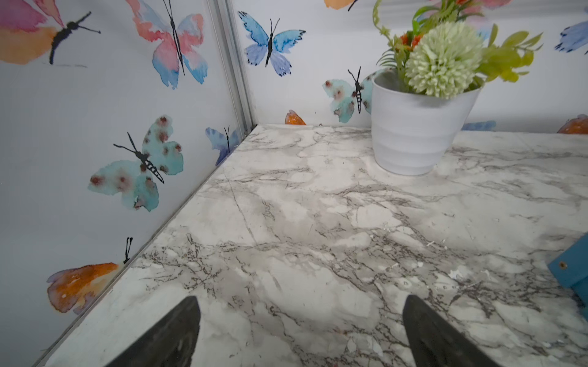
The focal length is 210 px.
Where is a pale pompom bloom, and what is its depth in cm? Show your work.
Position in the image: (445, 60)
Endpoints: (416, 46), (474, 72)
Span in the image = √((474 − 416)² + (72 − 46)²) = 64 px
True span ≈ 5.9 cm
Depth = focal length × true span ÷ span in the image = 210 × 5.9 ÷ 64 = 19.4 cm
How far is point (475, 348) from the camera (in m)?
0.065
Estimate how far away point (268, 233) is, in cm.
25.2
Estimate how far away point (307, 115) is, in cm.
50.5
